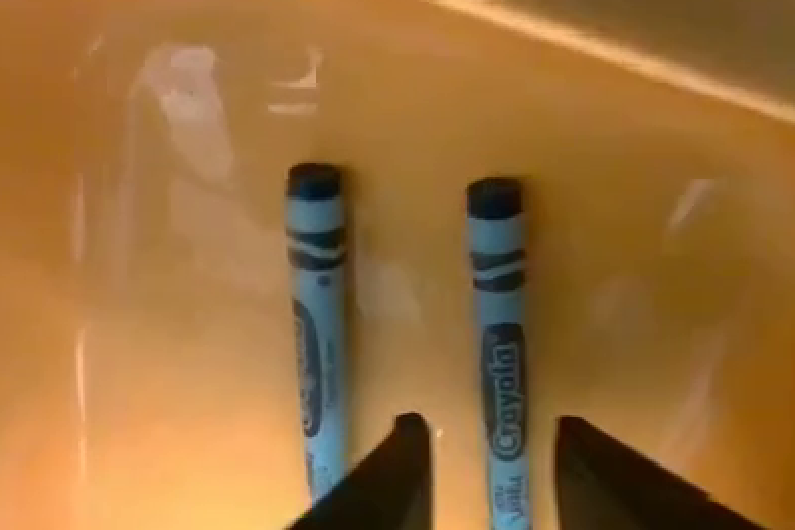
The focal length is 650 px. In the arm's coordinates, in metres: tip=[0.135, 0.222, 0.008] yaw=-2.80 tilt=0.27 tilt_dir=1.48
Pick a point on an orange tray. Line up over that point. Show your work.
Orange tray: pixel (25, 373)
Going straight down, the gripper lands at: (505, 409)
Error right in the image: about -0.083 m
Error up in the image: about 0.007 m
Image right, in the arm's axes = (cos(yaw), sin(yaw)) = (cos(-2.80), sin(-2.80)) = (-0.942, -0.335)
Image up, in the arm's axes = (-sin(yaw), cos(yaw)) = (0.335, -0.942)
Move = error right * image right + error up * image up = -0.083 * (-0.942, -0.335) + 0.007 * (0.335, -0.942) = (0.081, 0.021) m
Goal = tip + move = (0.135, 0.222) + (0.081, 0.021) = (0.216, 0.243) m
Distance to move = sqrt(0.081^2 + 0.021^2) = 0.084 m
Lined up before moving (within 0.02 m)? 0.084 >= 0.02, so no
